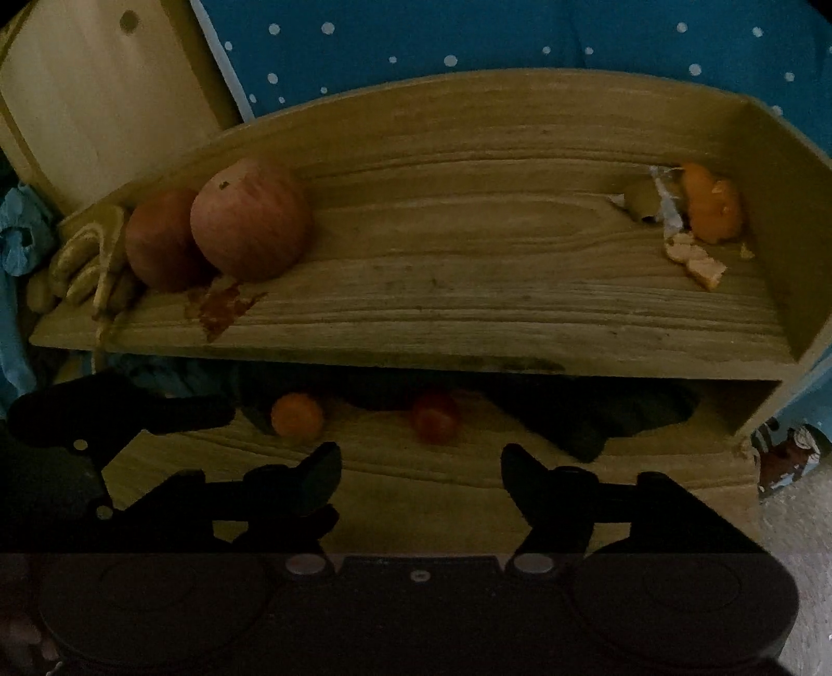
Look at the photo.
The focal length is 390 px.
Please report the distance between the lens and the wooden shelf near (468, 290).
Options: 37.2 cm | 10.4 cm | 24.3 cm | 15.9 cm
15.9 cm
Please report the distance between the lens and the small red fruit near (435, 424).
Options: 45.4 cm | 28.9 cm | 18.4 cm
18.4 cm
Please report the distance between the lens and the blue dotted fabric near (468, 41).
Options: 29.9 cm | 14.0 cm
14.0 cm
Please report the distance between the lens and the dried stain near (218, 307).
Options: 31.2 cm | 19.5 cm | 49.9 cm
19.5 cm
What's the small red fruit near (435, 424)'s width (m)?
0.024 m
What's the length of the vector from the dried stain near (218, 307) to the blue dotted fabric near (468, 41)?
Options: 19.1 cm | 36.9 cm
19.1 cm
